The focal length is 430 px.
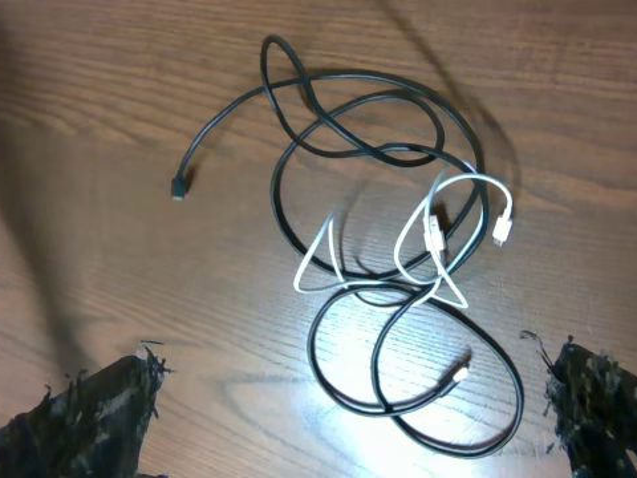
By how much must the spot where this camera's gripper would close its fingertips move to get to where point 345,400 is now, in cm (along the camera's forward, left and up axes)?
(27.8, -2.0, -10.5)

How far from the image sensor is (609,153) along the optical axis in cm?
27.4

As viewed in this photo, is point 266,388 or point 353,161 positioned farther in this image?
point 266,388

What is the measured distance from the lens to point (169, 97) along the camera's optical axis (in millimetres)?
393

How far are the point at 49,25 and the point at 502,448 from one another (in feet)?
1.842

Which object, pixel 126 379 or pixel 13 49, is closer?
pixel 126 379

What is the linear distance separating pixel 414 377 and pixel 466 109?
0.212 metres

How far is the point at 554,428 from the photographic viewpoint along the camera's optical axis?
0.312m

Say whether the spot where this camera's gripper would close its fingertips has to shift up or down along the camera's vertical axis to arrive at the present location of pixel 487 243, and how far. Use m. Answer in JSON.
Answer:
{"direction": "up", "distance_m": 0.031}

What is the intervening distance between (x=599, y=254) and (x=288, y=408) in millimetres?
285

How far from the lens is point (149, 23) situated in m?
0.389

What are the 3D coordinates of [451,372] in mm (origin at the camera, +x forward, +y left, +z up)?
(335, -106, -105)

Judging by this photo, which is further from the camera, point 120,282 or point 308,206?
point 120,282

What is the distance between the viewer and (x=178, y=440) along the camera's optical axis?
0.449 meters

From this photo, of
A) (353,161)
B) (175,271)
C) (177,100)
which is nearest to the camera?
(353,161)

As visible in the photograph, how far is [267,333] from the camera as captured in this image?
39.1 cm

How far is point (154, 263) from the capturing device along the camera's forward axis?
426 millimetres

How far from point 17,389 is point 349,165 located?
19.25 inches

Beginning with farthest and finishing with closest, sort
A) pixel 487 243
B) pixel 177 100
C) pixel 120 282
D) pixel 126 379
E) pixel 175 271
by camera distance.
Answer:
pixel 120 282 → pixel 175 271 → pixel 177 100 → pixel 487 243 → pixel 126 379

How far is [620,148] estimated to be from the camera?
10.70 inches

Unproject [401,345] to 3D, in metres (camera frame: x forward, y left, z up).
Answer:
(0.347, -0.068, -0.087)

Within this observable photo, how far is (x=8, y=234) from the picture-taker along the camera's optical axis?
0.495 meters

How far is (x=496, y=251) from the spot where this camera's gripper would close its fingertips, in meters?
0.250

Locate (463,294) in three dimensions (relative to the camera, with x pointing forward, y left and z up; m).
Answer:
(0.323, -0.111, -0.042)

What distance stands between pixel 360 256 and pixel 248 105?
15.8 cm

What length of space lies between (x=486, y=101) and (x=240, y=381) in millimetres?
321

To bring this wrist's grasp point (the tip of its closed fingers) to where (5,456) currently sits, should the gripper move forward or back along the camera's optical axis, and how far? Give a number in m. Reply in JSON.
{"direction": "back", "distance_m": 0.033}
